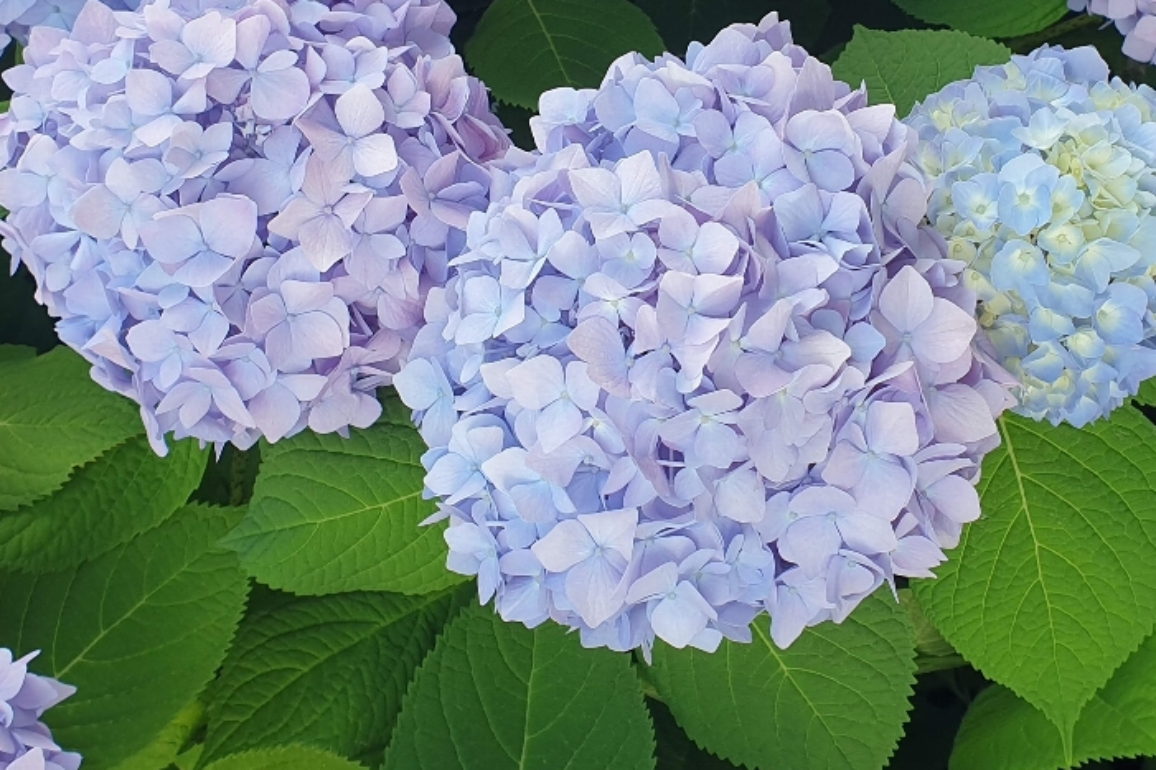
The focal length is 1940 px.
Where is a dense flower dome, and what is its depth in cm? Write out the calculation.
Location: (701, 356)
Edge pixels: (602, 643), (810, 60)
Span in pixels = sqrt((810 - 602)^2 + (643 - 60)^2) = 619 px
Real span ≈ 16.7 cm
Depth = focal length * real span / span in pixels = 1940 * 16.7 / 619 = 52.3 cm
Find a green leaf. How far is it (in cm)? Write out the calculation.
Location: (1064, 559)
Edge pixels: (1008, 685), (1130, 408)
Span in pixels = sqrt((1130 - 1008)^2 + (685 - 408)^2) = 303 px
Real span ≈ 9.7 cm
Depth = focal length * real span / span in pixels = 1940 * 9.7 / 303 = 62.1 cm
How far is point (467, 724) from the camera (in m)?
0.62
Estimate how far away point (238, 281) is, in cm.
56.2
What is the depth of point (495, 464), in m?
0.52
